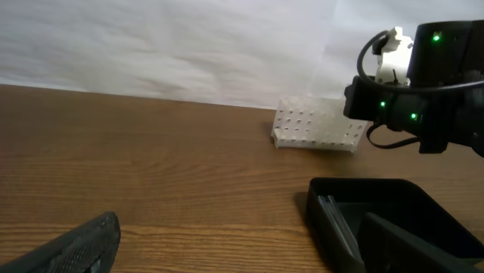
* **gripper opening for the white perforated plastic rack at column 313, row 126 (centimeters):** 10
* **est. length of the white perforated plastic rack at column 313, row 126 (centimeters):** 19
